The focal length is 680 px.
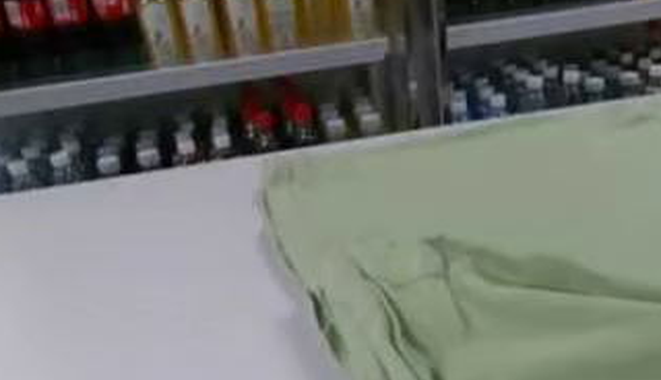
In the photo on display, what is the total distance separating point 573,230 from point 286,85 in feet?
3.912

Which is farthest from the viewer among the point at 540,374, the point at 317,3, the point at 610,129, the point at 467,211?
the point at 317,3

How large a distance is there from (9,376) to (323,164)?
9.62 inches

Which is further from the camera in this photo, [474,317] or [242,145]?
[242,145]

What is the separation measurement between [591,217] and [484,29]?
1.003m

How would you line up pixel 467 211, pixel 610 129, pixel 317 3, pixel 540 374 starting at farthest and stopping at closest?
pixel 317 3 → pixel 610 129 → pixel 467 211 → pixel 540 374

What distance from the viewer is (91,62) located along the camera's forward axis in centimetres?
127.1

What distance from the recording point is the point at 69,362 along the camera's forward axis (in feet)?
0.972

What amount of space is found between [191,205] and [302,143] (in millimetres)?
911

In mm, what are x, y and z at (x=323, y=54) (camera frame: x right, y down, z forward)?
(-10, -244, 1286)

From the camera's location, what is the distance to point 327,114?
1.430 metres

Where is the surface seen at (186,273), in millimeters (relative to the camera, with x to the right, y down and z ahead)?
(-74, 44, 360)

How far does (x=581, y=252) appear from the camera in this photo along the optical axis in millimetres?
335

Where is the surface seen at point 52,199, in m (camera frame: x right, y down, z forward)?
(-0.188, 0.007, 0.482)

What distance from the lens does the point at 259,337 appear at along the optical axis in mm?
296

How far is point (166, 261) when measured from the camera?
375 millimetres

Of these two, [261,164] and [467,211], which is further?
[261,164]

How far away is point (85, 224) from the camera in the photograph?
0.437m

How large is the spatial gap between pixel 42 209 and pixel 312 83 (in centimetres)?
110.4

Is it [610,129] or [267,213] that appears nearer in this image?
[267,213]

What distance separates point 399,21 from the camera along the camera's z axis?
49.33 inches

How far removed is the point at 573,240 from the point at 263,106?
3.674ft

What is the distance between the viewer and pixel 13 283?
37.2 cm
